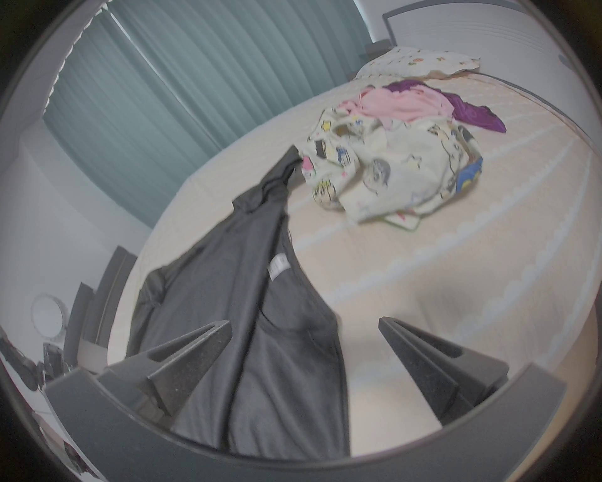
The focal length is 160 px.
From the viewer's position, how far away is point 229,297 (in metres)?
0.201

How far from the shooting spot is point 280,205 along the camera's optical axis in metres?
0.252

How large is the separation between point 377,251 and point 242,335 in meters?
0.169

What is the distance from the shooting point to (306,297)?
15.7cm

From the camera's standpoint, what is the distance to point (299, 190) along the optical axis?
0.885ft

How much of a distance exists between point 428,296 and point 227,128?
5.644 feet

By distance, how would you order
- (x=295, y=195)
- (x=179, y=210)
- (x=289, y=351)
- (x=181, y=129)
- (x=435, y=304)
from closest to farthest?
1. (x=435, y=304)
2. (x=289, y=351)
3. (x=295, y=195)
4. (x=179, y=210)
5. (x=181, y=129)

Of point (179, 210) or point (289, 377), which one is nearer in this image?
point (289, 377)

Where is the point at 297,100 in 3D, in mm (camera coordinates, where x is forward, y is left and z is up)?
(1136, 30, 1215)

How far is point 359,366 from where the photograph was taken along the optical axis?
10.5 cm

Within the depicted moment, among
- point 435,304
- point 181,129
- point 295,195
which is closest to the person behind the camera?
point 435,304

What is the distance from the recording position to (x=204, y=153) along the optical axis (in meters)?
1.338

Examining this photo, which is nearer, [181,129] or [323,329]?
[323,329]

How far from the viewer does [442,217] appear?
138 mm

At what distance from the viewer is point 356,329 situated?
124mm

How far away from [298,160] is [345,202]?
12.0 centimetres

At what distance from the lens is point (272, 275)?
19.1cm

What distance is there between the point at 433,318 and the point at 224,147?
1783 millimetres

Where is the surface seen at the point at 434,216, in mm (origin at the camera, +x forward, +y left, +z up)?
(143, -145, 26)

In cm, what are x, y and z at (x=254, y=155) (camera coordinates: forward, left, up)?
(53.8, 16.9, 31.4)

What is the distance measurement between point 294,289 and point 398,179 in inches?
5.90

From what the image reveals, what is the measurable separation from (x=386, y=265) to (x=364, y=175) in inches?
3.95

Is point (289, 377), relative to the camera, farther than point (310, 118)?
No
